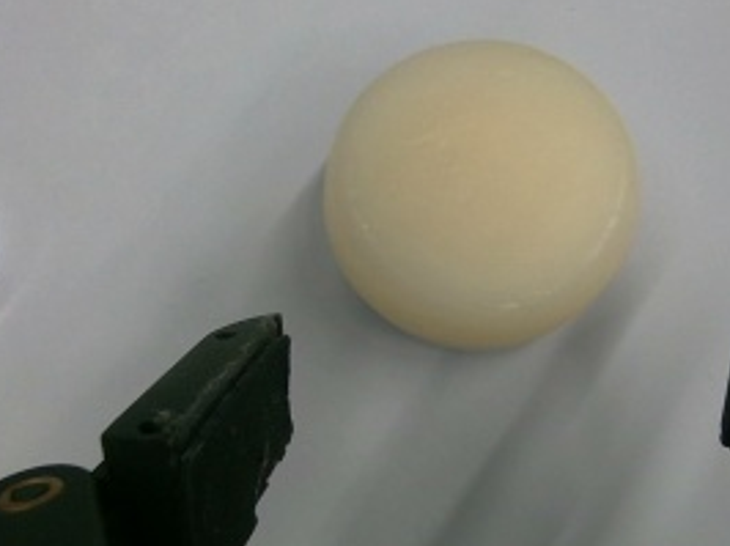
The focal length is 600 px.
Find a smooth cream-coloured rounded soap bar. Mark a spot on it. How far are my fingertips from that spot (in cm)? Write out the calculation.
Where the fingertips would meet: pixel (506, 352), depth ≈ 11.4 cm
Smooth cream-coloured rounded soap bar: pixel (481, 201), depth ≈ 12.1 cm
Ahead = object depth - fingertip depth = 12.1 - 11.4 = 0.7 cm
Right of the fingertips ≈ -0.4 cm
Down from the fingertips ≈ -3.0 cm
Straight-line distance = √(ahead² + right² + down²) = √(0.7² + (-0.4)² + (-3.0)²) = 3.1 cm
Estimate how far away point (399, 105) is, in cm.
12.6
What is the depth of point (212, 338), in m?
0.09
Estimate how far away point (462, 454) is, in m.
0.14
